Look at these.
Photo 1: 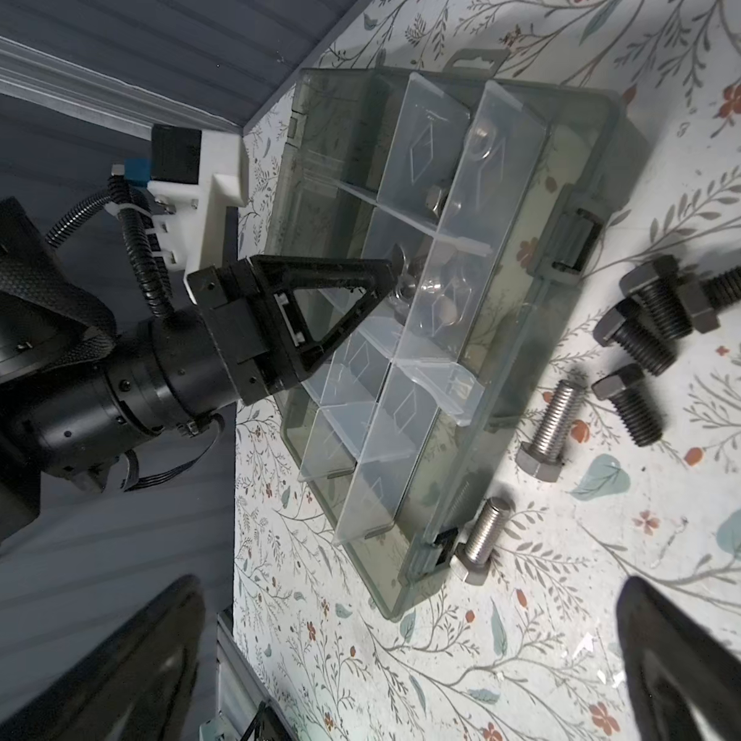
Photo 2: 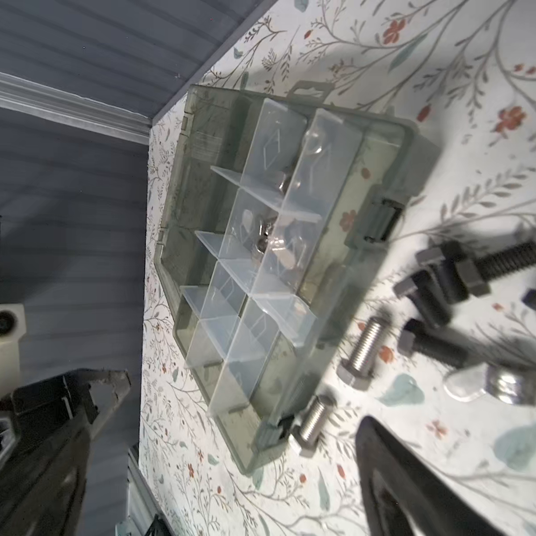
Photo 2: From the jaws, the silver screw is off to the right as seen in the photo.
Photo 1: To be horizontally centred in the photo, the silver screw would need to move left.
